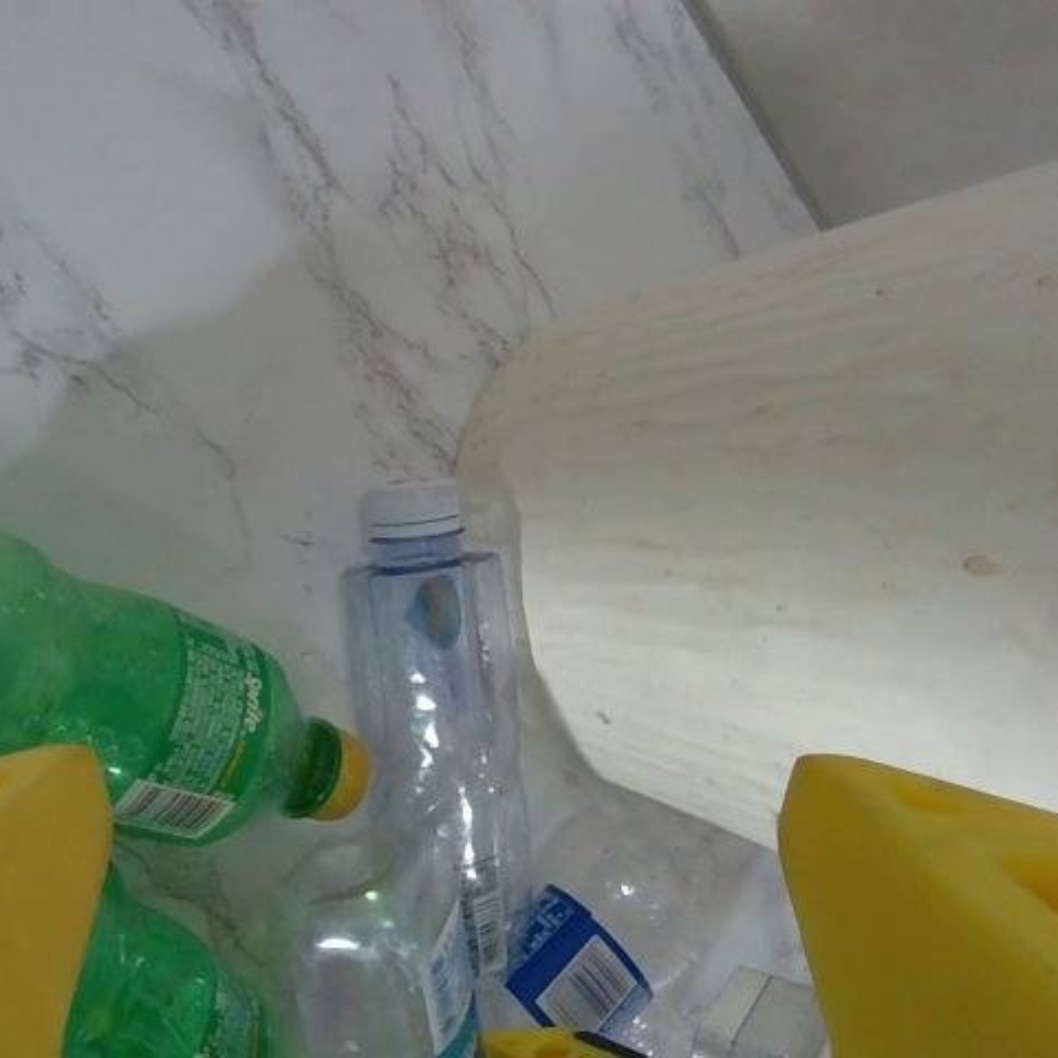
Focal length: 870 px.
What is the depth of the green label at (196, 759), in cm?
22.7
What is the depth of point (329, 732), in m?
0.280
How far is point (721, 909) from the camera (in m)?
0.485
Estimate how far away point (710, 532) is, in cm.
24.5
